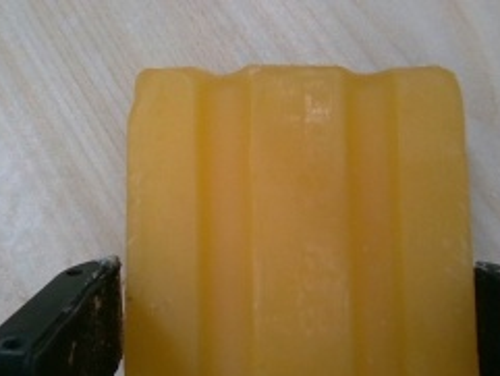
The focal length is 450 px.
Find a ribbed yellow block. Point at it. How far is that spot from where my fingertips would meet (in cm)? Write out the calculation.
Where the fingertips would meet: at (283, 275), depth ≈ 11.2 cm
Ribbed yellow block: at (301, 362), depth ≈ 7.5 cm
Ahead = object depth - fingertip depth = 7.5 - 11.2 = -3.7 cm
Right of the fingertips ≈ 0.0 cm
Down from the fingertips ≈ 1.2 cm
Distance = √(ahead² + right² + down²) = √((-3.7)² + 0.0² + 1.2²) = 3.9 cm
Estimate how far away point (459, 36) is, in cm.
12.9
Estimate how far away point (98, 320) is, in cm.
8.1
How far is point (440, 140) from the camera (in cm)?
7.8
